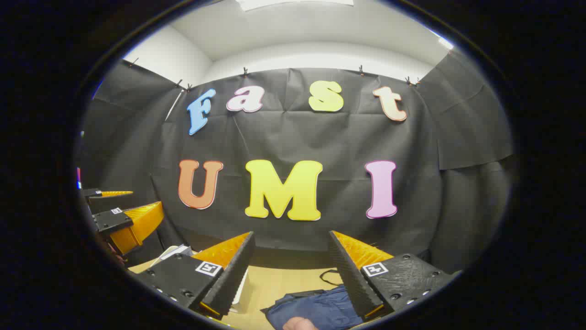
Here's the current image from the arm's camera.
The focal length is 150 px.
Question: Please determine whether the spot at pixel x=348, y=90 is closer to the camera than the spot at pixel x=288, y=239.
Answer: No.

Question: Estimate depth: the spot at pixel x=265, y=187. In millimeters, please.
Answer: 673 mm.

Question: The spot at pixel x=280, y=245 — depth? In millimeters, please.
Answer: 620 mm.

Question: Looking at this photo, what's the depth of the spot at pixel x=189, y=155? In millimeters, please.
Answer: 743 mm.

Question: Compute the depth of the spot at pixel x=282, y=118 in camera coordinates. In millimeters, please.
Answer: 738 mm.

